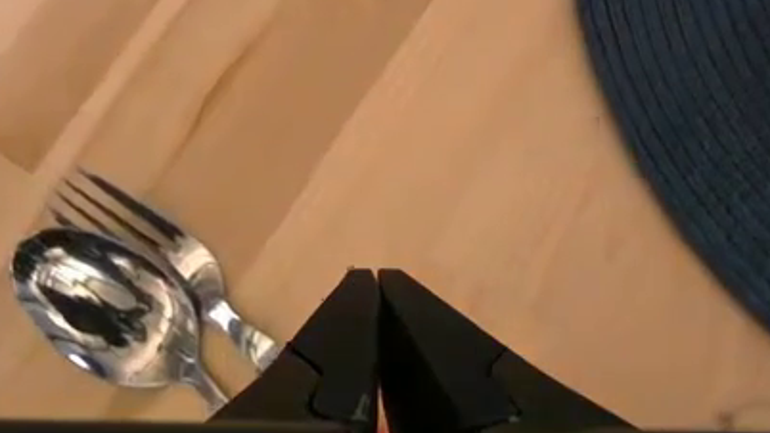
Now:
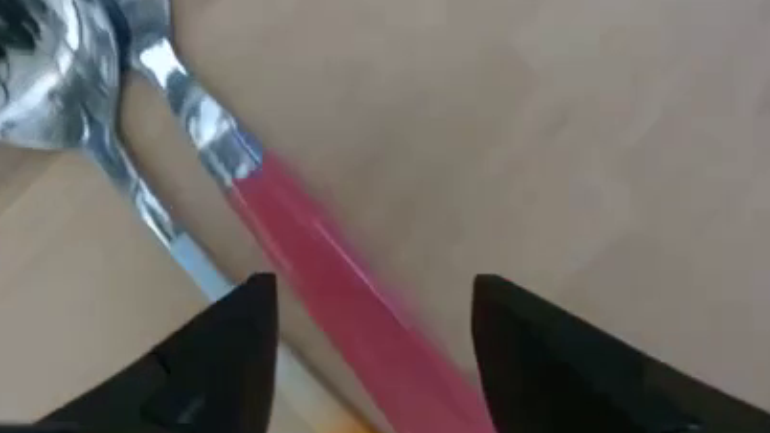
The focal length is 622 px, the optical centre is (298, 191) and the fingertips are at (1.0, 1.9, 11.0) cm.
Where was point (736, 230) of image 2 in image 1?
[614, 339]
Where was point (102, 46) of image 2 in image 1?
[186, 313]
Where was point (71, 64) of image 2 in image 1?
[169, 327]
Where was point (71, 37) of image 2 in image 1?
[168, 311]
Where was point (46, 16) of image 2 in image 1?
[153, 304]
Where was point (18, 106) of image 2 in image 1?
[140, 360]
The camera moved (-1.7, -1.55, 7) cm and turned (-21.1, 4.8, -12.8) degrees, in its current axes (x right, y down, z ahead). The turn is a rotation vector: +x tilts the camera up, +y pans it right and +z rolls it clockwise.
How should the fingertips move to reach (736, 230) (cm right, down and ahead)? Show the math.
Match in image 1: (614, 339)
Lens distortion: small
Corrected for the turn = (614, 339) rotated by (21.1, -4.8, 12.8) degrees = (529, 164)
Shift in x = 529 - 736 = -207 px
Pixels from centre = 529 - 298 = 231 px
Depth = (focal length * move right - pixels from centre * move ahead) / shift = (622 * (-1.7) - 231 * 7) / (-207) = (-1057.4 - 1617) / (-207) = -2674.4 / (-207) = 12.9 cm
Right of the camera = (x - centre x) * depth / focal length = (736 - 298) * 12.9 / 622 = 9.1 cm
Down from the camera = (y - centre y) * depth / focal length = (230 - 191) * 12.9 / 622 = 0.8 cm
From the fingertips = (right, down, depth) - fingertips = (9.1, 0.8, 12.9) - (1.0, 1.9, 11.0) = (8.1, -1.1, 1.9) cm
Between the fingers? no
